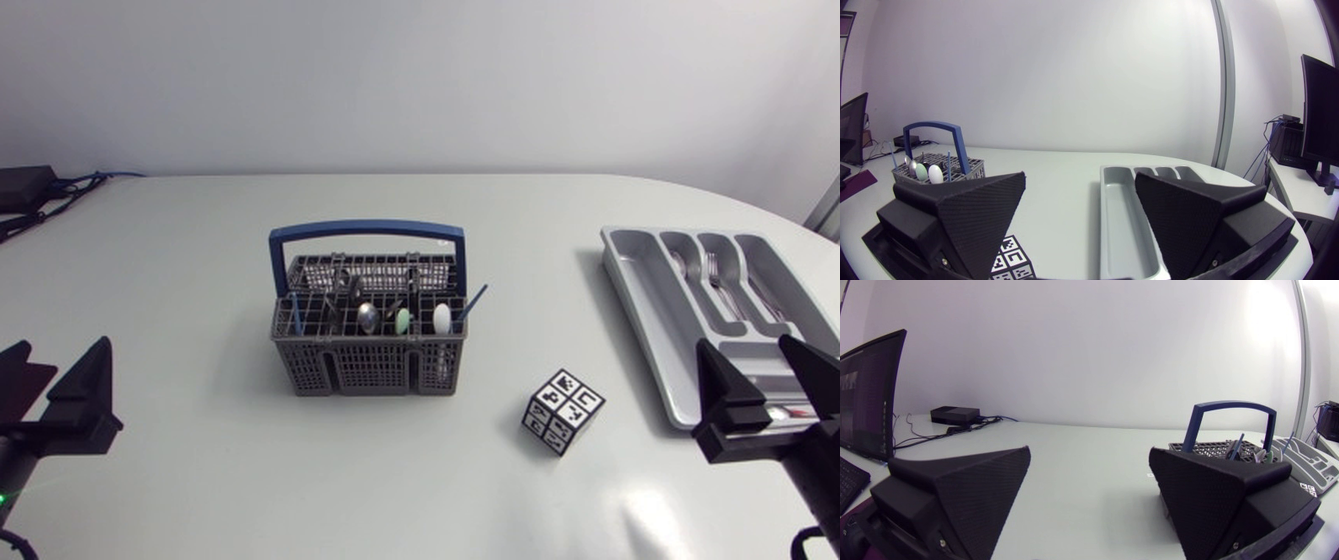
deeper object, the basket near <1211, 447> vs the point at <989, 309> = point at <989, 309>
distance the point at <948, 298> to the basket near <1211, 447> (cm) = 124.4
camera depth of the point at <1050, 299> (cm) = 66.6
